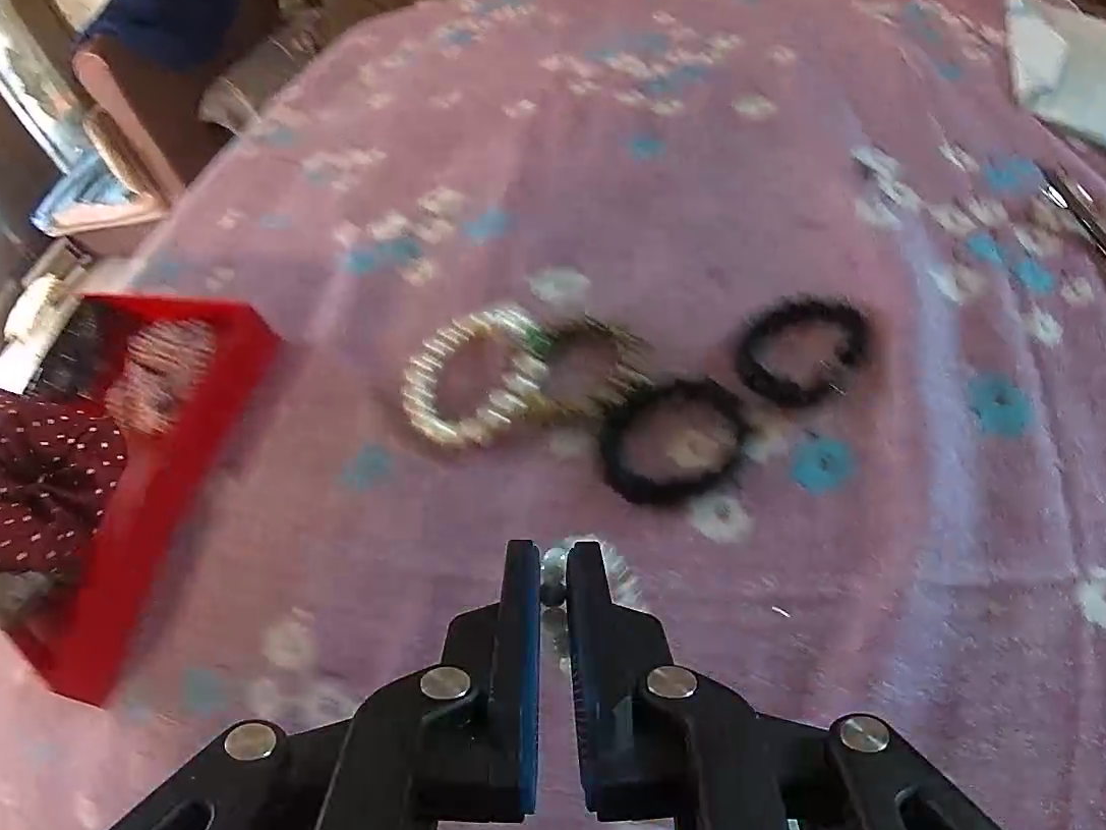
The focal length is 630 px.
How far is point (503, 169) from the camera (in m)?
0.37
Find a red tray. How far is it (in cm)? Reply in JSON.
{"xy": [74, 642], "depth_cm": 22.1}
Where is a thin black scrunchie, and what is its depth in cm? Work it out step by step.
Position in the image: (640, 490)
Opposite edges: (601, 461), (748, 422)
Apparent span = sqrt((748 - 601)^2 + (461 - 422)^2) = 152 px
Real span ≈ 5.8 cm
Distance = focal length * real span / apparent span = 630 * 5.8 / 152 = 24.0 cm
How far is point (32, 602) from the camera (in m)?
0.25
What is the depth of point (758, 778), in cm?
5.4
